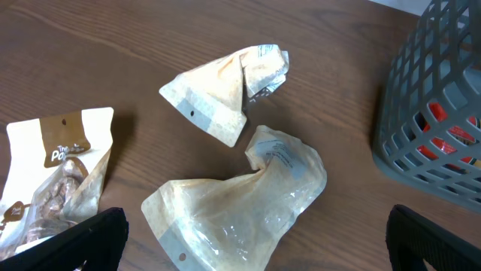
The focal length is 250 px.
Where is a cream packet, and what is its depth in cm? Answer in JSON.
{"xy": [219, 221], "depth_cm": 26.0}
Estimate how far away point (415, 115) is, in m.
0.251
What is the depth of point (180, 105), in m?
0.360
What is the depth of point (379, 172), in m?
0.345
